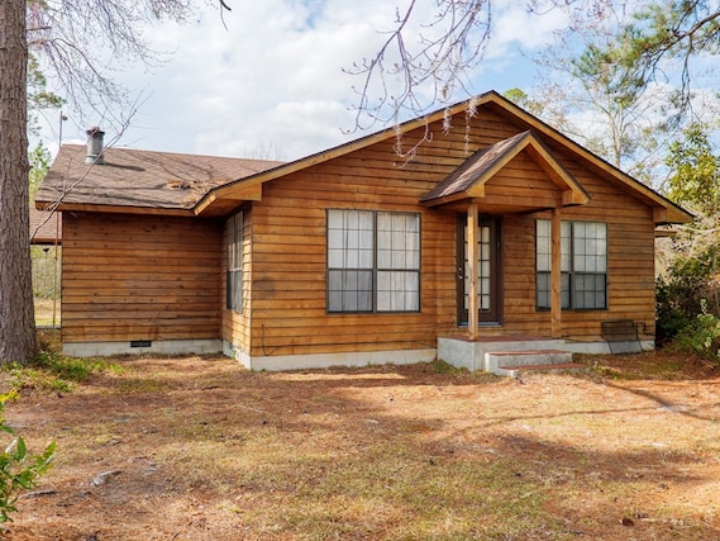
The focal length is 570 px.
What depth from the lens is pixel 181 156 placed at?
15.1 metres

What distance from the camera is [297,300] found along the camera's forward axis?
9562 mm

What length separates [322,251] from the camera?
31.8ft

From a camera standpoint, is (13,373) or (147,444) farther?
(13,373)

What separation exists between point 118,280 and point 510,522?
962cm

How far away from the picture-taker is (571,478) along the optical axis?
4462 millimetres

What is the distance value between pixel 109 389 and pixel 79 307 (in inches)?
147

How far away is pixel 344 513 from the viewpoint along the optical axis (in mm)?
3634

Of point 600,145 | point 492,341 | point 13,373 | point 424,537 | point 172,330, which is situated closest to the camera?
point 424,537

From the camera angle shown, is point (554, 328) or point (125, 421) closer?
point (125, 421)

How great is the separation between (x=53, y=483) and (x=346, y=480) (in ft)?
6.89

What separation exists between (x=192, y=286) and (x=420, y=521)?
30.1 feet

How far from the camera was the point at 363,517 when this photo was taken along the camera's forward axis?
3590 millimetres

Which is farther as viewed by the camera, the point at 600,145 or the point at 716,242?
the point at 600,145

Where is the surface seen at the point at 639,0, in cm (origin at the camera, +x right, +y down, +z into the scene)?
(305, -294, 627)

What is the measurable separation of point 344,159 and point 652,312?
7.37 meters

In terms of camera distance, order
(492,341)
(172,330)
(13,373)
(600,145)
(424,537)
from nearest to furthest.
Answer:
(424,537), (13,373), (492,341), (172,330), (600,145)

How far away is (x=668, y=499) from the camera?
4.02m

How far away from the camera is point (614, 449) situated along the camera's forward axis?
5331 millimetres

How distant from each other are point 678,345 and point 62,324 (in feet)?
39.5

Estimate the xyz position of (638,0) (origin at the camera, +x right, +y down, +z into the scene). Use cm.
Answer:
(290, -281, 598)

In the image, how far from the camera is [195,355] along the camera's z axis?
11428 mm

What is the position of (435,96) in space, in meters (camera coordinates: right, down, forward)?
(0.61, -1.39, 4.59)
